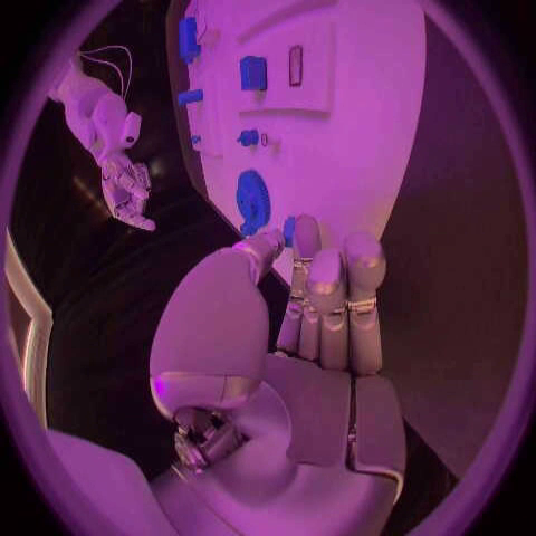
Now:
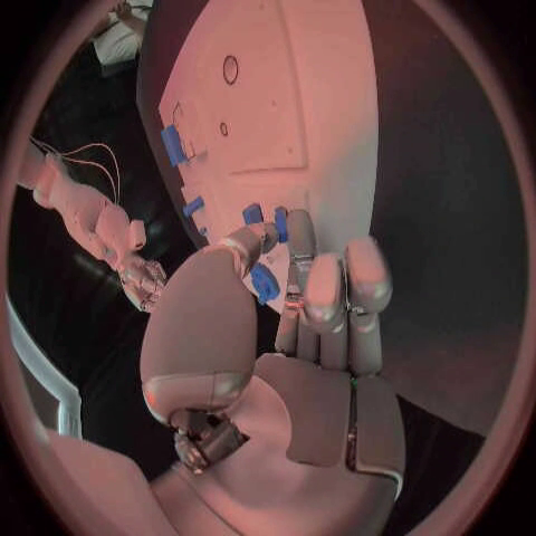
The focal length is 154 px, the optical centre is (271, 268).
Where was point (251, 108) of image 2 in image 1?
out of view
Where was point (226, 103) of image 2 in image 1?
out of view
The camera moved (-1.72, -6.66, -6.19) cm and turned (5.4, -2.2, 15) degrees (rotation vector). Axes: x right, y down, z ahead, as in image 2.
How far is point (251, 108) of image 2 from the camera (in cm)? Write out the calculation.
In image 1: out of view, so can't triangulate
Depth ≈ 10.7 cm
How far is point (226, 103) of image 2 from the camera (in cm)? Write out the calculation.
In image 1: out of view, so can't triangulate
Depth ≈ 11.6 cm
